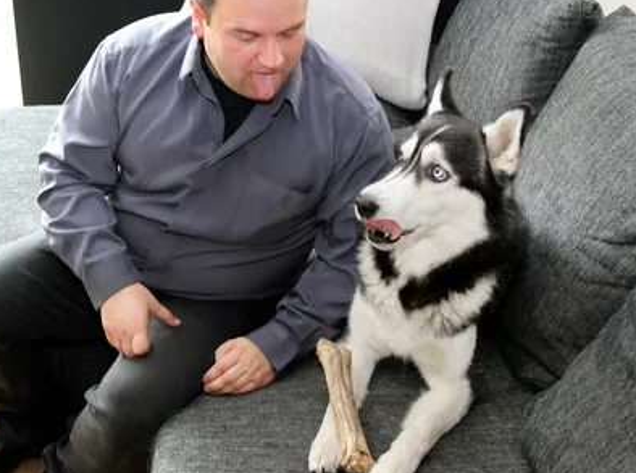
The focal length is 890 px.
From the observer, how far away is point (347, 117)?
1805mm

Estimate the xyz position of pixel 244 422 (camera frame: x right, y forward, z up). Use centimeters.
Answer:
(-13, 158, -33)

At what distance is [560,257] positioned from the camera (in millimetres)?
1564

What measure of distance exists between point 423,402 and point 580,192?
472mm

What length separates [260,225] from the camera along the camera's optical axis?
179 centimetres

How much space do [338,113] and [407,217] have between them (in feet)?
1.11

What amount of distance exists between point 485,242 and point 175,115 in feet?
2.17

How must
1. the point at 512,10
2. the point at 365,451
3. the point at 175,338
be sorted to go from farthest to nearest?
the point at 512,10, the point at 175,338, the point at 365,451

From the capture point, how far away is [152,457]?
1608 millimetres

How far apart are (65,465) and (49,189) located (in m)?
0.56

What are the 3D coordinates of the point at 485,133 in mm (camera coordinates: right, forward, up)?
(300, 1584, 186)

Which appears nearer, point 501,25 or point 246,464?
point 246,464

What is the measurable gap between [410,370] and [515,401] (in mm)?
214

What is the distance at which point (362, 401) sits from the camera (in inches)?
65.9

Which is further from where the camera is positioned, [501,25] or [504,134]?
[501,25]

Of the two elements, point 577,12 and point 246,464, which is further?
point 577,12

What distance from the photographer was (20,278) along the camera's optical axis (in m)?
1.85

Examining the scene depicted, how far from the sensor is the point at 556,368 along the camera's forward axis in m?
1.60

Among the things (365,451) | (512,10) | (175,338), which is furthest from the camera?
(512,10)

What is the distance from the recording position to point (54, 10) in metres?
3.15

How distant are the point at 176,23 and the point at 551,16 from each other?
817mm

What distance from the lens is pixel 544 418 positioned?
1480 mm

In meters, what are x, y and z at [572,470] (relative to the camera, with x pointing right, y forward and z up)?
(0.39, 1.36, -0.36)
